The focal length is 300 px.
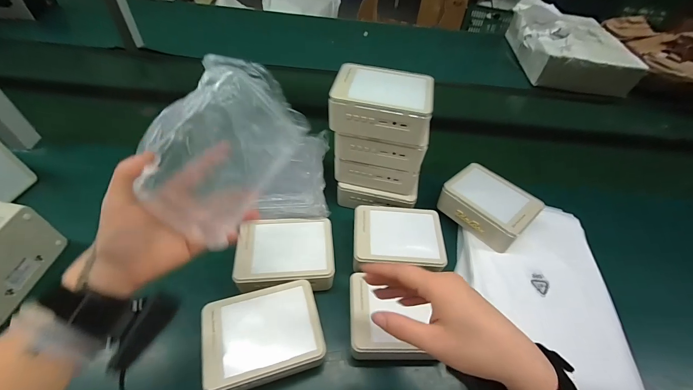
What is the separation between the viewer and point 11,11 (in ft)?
2.951

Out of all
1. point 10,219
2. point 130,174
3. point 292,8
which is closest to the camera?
point 130,174

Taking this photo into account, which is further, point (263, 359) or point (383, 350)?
point (263, 359)

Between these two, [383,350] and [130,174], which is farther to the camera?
[383,350]

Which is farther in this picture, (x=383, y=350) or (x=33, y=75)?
(x=33, y=75)

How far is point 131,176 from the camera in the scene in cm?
25.7

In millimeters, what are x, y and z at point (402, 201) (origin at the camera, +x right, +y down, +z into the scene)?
(97, 11, 529)

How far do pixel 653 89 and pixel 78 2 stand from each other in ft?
6.378

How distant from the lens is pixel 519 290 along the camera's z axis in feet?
1.620

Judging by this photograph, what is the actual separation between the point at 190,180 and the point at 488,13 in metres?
2.735

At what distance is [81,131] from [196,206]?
99.6cm

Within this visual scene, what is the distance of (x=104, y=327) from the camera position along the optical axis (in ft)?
0.858

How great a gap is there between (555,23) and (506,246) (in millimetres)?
969

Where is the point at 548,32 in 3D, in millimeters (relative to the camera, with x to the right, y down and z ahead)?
(686, -553, 1031)

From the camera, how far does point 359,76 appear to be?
0.451m

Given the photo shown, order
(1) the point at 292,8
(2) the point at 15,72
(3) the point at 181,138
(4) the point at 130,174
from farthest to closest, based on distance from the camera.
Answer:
(1) the point at 292,8 → (2) the point at 15,72 → (3) the point at 181,138 → (4) the point at 130,174

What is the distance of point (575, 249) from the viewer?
19.75 inches

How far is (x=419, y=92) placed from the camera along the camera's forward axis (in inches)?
17.03

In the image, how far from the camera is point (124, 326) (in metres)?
0.276

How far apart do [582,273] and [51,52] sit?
1.373 m

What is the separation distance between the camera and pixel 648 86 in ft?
3.304

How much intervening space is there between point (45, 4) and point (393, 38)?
113.7 cm

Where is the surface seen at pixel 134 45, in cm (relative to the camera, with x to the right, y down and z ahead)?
(-60.7, -42.9, 87.2)
